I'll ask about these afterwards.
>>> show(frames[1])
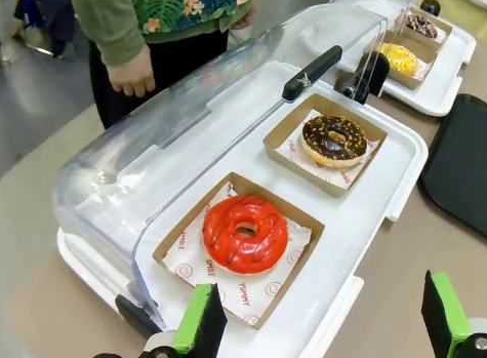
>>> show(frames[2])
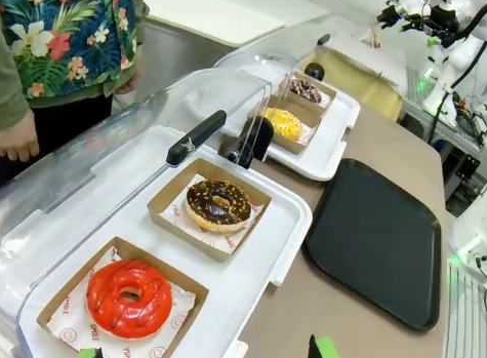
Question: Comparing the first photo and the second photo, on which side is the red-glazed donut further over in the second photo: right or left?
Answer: left

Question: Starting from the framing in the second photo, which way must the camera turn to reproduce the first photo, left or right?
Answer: left

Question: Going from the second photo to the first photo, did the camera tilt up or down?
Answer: down

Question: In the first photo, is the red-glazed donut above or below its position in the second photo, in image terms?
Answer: above

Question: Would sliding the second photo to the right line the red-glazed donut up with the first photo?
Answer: yes

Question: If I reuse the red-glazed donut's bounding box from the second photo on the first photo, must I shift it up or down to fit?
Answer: up

